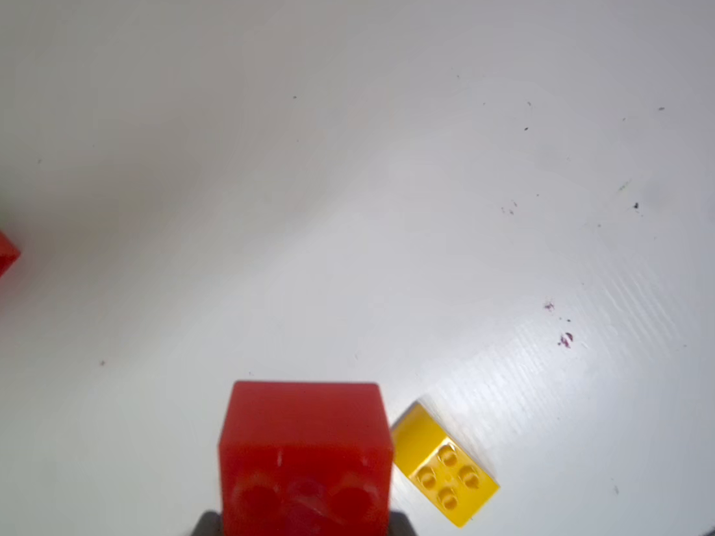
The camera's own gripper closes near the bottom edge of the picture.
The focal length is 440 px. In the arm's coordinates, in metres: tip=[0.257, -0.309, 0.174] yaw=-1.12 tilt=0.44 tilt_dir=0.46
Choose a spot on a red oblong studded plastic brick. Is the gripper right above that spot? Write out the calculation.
Red oblong studded plastic brick: at (304, 441)
Going straight down, the gripper lands at: (304, 534)
Gap right in the picture ≈ 0.000 m
Gap up in the picture ≈ 0.025 m
Picture right, in the arm's axes = (cos(yaw), sin(yaw)) = (cos(-1.12), sin(-1.12)) = (0.436, -0.900)
Picture up, in the arm's axes = (-sin(yaw), cos(yaw)) = (0.900, 0.436)
Move = gap right · picture right + gap up · picture up = 0.000 · (0.436, -0.900) + 0.025 · (0.900, 0.436) = (0.023, 0.011) m
Goal = tip + move = (0.257, -0.309) + (0.023, 0.011) = (0.280, -0.298) m
Distance to move = √(0.023² + 0.011²) = 0.025 m
Lined up (within 0.02 m)? 0.025 ≥ 0.02, so no
